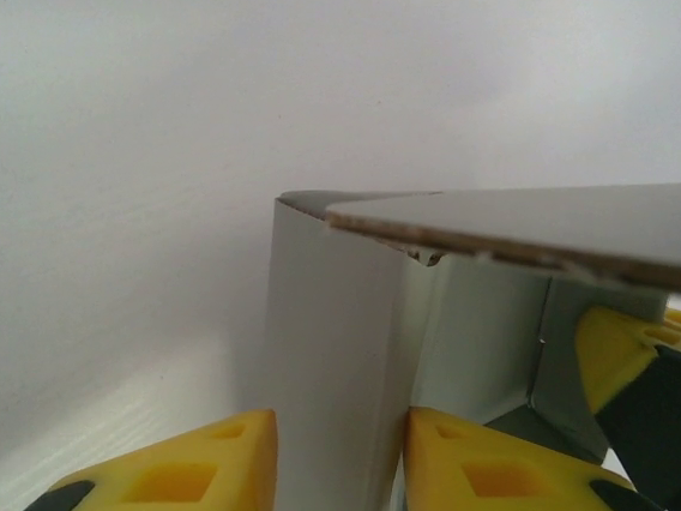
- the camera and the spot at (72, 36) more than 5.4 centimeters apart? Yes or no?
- yes
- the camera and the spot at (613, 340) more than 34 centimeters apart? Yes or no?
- no
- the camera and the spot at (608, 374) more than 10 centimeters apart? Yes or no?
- yes
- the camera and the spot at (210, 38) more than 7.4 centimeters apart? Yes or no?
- yes
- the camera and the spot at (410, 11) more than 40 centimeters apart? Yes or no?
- no
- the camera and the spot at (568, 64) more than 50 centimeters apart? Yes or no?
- no
